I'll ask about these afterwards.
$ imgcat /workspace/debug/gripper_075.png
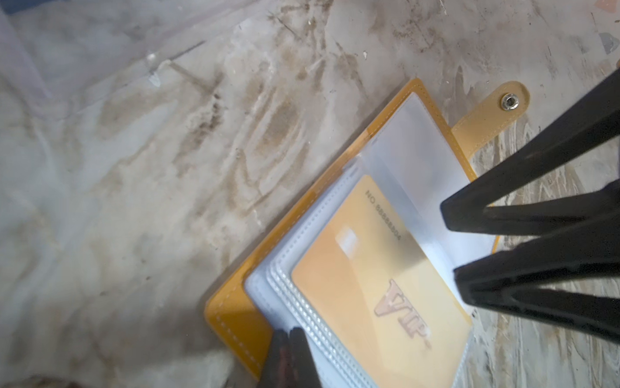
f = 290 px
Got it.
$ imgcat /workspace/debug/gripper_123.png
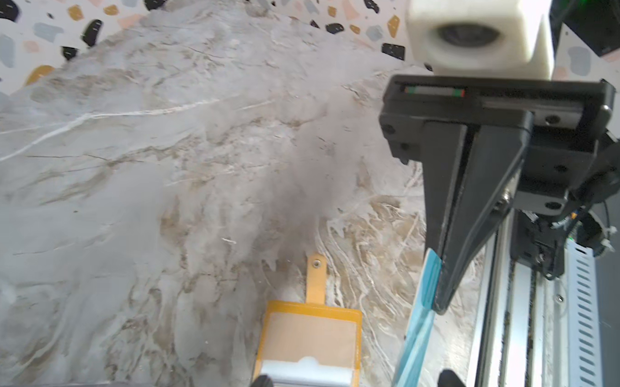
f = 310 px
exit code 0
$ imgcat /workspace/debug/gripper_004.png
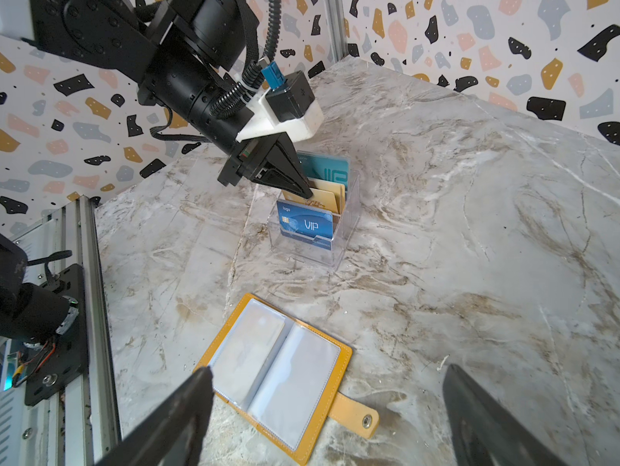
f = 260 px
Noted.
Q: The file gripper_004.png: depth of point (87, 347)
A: Roughly 37.4 cm.
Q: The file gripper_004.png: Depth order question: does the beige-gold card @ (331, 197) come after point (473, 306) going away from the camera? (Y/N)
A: Y.
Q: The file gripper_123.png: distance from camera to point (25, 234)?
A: Roughly 39.3 cm.
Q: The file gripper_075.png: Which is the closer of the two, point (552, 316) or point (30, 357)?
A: Point (30, 357).
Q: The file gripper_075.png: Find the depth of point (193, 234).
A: Roughly 9.3 cm.
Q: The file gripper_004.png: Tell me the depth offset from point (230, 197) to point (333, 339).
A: Roughly -19.6 cm.
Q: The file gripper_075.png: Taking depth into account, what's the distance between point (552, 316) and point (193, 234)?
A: Roughly 11.7 cm.
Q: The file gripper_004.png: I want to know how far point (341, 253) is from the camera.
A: Roughly 34.6 cm.
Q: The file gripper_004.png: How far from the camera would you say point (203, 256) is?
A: Roughly 41.9 cm.
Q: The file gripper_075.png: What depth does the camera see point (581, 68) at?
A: Roughly 40.1 cm.
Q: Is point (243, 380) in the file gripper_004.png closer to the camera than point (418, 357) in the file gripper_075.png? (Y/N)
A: N.
